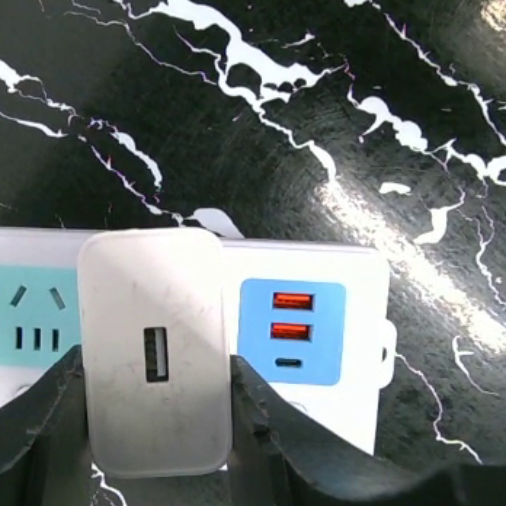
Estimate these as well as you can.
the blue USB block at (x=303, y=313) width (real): 3.4 centimeters
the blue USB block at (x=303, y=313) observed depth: 18.3 centimeters
